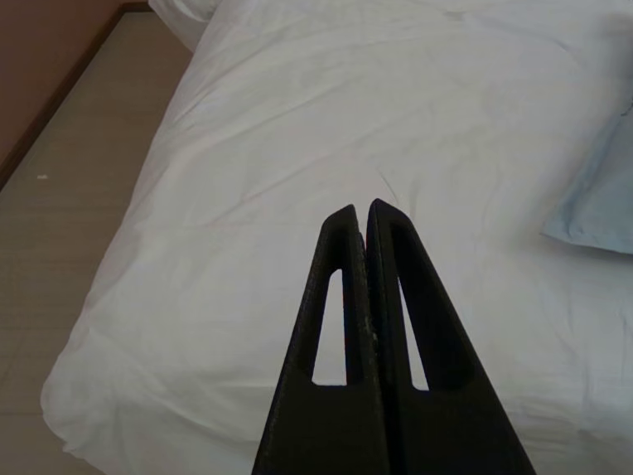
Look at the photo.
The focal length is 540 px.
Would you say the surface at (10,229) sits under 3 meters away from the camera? yes
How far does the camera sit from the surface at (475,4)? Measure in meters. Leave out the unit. 0.864
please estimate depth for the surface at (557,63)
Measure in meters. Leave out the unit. 0.713
